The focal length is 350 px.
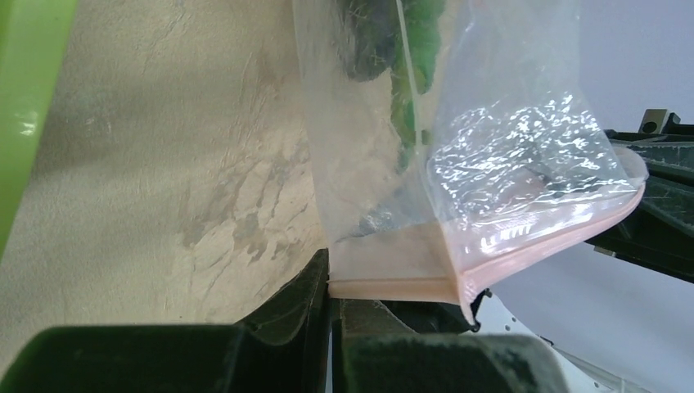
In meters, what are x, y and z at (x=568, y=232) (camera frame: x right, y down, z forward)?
(0.059, 0.009, 0.096)

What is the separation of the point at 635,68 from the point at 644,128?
1.270ft

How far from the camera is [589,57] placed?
484 mm

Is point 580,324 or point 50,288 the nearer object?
point 50,288

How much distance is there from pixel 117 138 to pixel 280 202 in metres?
0.135

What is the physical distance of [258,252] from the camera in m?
0.275

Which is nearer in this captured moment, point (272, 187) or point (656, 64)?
point (272, 187)

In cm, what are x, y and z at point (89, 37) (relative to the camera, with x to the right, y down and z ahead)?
(-9.8, -6.0, 13.1)

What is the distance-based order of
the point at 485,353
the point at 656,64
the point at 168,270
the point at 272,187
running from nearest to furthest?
the point at 485,353 → the point at 168,270 → the point at 272,187 → the point at 656,64

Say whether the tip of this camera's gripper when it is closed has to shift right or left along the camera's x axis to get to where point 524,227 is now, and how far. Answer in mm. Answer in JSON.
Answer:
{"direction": "right", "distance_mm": 53}

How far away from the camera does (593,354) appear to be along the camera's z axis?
62.0cm

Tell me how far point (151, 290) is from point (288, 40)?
16.9 cm

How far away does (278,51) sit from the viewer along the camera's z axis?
0.219 metres

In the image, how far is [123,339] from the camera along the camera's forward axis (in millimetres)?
32

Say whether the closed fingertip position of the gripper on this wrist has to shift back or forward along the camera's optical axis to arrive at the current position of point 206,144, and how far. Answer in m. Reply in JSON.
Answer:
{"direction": "forward", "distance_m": 0.048}

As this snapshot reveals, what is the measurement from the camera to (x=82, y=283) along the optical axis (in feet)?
0.528

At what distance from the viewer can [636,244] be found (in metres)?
0.169

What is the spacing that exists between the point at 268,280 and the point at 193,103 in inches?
6.65

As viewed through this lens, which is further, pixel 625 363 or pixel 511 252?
pixel 625 363

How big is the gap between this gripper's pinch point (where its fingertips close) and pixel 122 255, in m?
0.110

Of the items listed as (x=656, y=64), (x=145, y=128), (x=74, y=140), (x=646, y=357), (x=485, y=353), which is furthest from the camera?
(x=646, y=357)

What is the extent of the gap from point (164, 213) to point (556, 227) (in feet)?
0.592

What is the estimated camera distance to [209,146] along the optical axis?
0.198 m

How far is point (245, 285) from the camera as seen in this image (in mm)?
275

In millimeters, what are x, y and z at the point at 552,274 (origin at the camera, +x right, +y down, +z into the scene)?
(355, 135, 617)

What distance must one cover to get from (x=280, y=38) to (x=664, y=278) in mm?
641

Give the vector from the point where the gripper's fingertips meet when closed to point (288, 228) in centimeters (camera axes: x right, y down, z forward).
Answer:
(-4.6, 0.2, 15.3)
